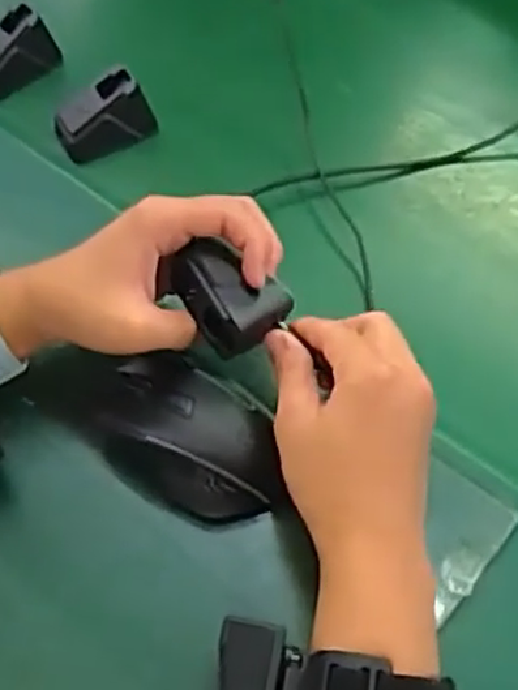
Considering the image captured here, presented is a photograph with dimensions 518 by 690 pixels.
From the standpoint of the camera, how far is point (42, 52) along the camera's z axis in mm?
700

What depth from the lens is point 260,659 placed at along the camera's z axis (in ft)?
1.34

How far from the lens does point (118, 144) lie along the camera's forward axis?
0.66 meters

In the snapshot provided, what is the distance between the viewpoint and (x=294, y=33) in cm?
77.0

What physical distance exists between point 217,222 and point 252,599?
0.662 ft

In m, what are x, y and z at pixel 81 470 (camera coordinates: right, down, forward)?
(-0.106, 0.074, 0.520)

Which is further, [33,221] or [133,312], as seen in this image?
[33,221]

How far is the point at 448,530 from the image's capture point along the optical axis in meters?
0.50

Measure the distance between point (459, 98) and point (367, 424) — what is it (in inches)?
14.12

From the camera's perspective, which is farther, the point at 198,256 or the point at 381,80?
the point at 381,80

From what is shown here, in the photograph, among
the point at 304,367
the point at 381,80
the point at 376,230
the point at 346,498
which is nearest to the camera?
the point at 346,498

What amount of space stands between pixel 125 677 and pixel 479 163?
1.437 ft

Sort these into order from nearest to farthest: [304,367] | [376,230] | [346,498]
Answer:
1. [346,498]
2. [304,367]
3. [376,230]

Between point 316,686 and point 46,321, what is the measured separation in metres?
0.24

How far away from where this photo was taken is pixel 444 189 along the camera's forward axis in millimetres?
663

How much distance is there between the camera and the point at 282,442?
464mm

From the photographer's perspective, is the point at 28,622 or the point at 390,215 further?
the point at 390,215

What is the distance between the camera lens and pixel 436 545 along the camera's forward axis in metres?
0.49

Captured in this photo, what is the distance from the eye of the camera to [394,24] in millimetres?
762

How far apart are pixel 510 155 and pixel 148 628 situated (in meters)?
0.43

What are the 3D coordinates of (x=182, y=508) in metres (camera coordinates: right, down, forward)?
(-0.044, 0.093, 0.499)

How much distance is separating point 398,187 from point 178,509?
298 millimetres

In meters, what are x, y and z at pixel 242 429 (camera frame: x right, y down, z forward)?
(-0.009, 0.047, 0.491)
